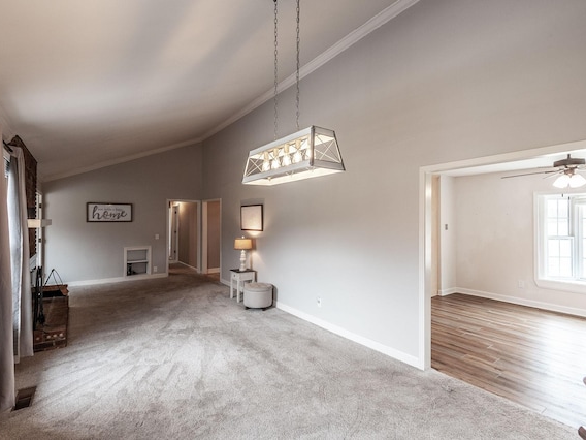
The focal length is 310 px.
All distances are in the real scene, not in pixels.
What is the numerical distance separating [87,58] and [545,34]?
3414 mm

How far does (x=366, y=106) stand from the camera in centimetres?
376

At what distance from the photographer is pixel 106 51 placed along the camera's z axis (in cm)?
227

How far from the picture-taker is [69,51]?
2084mm

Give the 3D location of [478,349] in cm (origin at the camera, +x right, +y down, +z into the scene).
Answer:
(216, 151, 372)

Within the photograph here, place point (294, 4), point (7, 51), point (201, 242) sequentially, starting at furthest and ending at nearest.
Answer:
point (201, 242) → point (294, 4) → point (7, 51)

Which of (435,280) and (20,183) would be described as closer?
(20,183)

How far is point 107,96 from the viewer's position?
3161mm

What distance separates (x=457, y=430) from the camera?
226cm

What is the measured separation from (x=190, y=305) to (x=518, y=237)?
6.10 metres

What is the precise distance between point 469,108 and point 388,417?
266cm

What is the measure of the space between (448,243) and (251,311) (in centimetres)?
436

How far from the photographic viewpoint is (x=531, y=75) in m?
2.47

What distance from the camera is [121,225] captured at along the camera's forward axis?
7498mm

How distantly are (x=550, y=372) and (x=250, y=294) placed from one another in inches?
150

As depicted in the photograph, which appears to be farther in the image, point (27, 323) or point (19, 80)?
point (27, 323)

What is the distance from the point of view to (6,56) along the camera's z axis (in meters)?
1.89

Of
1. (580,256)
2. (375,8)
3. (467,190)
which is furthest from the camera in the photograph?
(467,190)

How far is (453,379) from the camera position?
2.99 metres

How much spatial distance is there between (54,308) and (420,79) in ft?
19.2

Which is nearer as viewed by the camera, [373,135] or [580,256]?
[373,135]

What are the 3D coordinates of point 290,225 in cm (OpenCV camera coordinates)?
(-5, 9, 506)

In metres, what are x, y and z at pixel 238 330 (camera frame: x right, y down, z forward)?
(-0.74, 1.49, 4.22)
